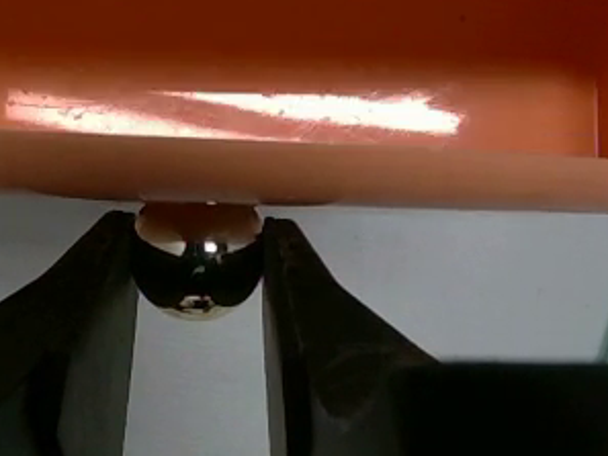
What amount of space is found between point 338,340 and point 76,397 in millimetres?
29

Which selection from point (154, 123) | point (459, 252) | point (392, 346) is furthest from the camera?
point (459, 252)

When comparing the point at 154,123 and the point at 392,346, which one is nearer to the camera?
the point at 392,346

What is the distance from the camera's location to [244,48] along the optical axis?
15.4cm

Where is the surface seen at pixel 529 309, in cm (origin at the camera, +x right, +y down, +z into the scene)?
(10.1, 3.6, 38.0)

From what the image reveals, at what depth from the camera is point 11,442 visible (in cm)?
6.4

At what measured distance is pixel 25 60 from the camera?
149 mm

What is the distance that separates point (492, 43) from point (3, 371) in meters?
0.12

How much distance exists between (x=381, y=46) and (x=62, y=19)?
6.2cm

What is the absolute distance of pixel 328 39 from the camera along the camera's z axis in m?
0.15

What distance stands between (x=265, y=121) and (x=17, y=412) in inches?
3.81

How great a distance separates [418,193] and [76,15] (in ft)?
0.26

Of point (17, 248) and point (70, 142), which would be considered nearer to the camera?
point (70, 142)

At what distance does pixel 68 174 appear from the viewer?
9.4 cm

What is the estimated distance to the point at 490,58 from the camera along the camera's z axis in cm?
16.4

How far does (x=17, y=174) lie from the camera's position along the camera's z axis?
0.09m

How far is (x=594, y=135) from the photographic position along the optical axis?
169 millimetres

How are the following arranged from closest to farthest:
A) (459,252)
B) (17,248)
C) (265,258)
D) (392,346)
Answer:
(392,346), (265,258), (17,248), (459,252)

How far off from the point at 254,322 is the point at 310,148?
25.9 cm

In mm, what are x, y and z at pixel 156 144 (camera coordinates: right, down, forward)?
(-17, -10, 94)

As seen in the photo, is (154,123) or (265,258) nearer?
(265,258)

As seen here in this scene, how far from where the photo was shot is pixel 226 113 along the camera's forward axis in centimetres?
15.3

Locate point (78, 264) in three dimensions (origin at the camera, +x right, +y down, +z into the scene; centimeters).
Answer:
(-3.2, 0.5, 11.3)
